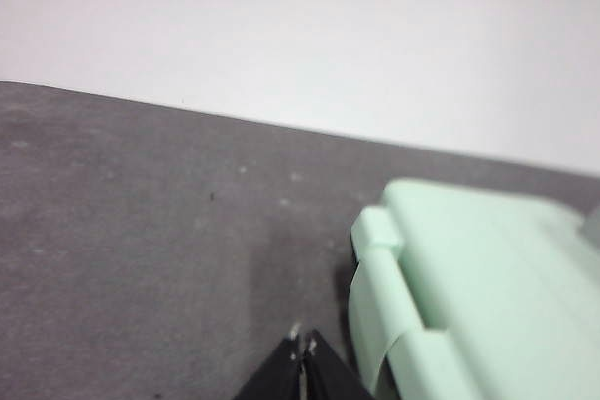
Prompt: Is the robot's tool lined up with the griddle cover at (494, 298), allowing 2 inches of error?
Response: no

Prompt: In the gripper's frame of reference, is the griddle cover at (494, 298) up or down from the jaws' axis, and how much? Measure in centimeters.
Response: down by 4.0

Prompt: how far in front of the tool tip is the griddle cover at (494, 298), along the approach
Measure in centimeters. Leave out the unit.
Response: 10.2

